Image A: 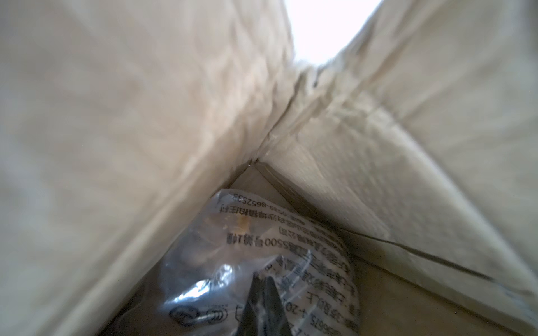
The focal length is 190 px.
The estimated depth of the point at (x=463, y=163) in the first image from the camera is 5 cm.
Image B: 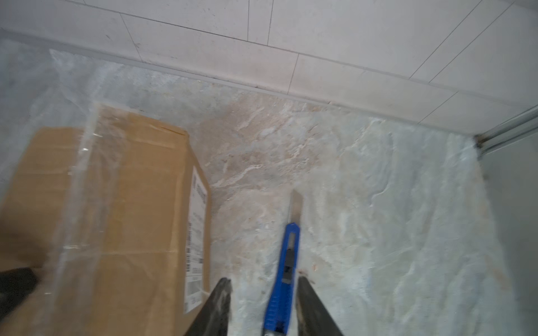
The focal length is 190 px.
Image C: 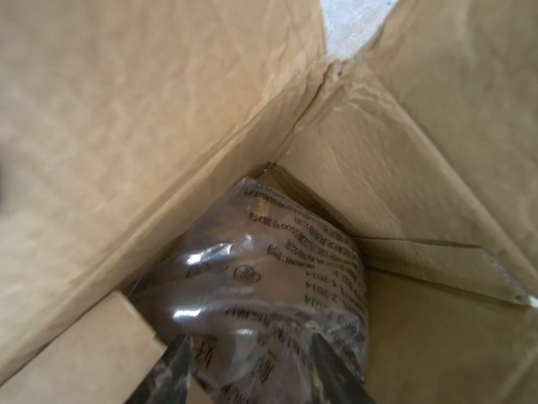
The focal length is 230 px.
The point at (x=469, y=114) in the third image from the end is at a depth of 4 cm.
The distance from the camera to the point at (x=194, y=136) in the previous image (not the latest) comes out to 35 cm.
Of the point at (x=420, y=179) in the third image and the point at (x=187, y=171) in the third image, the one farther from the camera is the point at (x=420, y=179) in the third image.
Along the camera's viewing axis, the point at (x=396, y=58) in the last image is 7 cm out.
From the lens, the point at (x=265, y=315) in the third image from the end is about 7 cm away.
